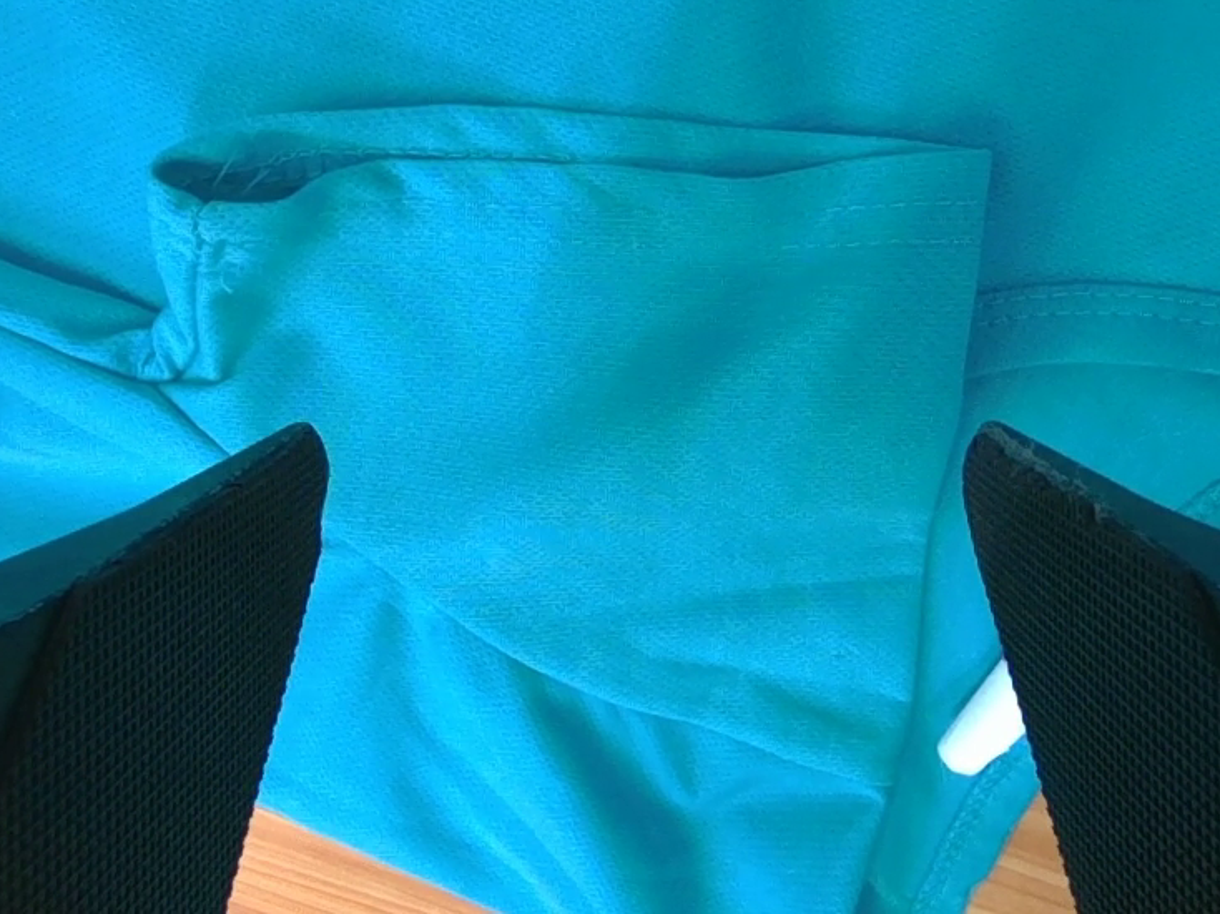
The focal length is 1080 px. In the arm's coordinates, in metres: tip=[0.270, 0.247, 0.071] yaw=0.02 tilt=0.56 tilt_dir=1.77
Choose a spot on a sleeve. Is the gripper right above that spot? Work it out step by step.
Sleeve: at (604, 318)
Spot straight below the gripper: (687, 310)
Error right in the image ~ -0.016 m
Error up in the image ~ -0.002 m
Image right, in the arm's axes = (cos(yaw), sin(yaw)) = (cos(0.02), sin(0.02)) = (1.000, 0.020)
Image up, in the arm's axes = (-sin(yaw), cos(yaw)) = (-0.020, 1.000)
Move = error right * image right + error up * image up = -0.016 * (1.000, 0.020) + (-0.002) * (-0.020, 1.000) = (-0.016, -0.002) m
Goal = tip + move = (0.270, 0.247) + (-0.016, -0.002) = (0.254, 0.245) m
Length of the move = sqrt((-0.016)**2 + (-0.002)**2) = 0.016 m
Lined up (within 0.02 m)? 0.016 < 0.02, so yes
